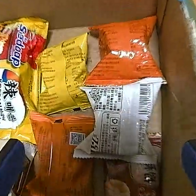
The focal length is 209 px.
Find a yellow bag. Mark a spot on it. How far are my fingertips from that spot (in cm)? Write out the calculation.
Where the fingertips would meet: pixel (103, 141), depth ≈ 12.9 cm
Yellow bag: pixel (63, 70), depth ≈ 23.1 cm
Ahead = object depth - fingertip depth = 23.1 - 12.9 = 10.2 cm
Right of the fingertips ≈ -4.5 cm
Down from the fingertips ≈ -5.2 cm
Distance = √(ahead² + right² + down²) = √(10.2² + (-4.5)² + (-5.2)²) = 12.3 cm
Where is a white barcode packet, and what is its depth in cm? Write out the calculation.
Pixel: (124, 117)
Opposite edges: (114, 158), (122, 86)
Size in pixels = √((122 - 114)² + (158 - 86)²) = 72 px
Actual size ≈ 6.9 cm
Depth = focal length × actual size / size in pixels = 209 × 6.9 / 72 = 20.0 cm
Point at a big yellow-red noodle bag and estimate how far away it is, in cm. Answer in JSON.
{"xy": [2, 74], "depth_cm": 23.5}
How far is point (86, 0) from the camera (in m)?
0.232
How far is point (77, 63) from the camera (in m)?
0.230
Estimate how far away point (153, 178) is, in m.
0.193
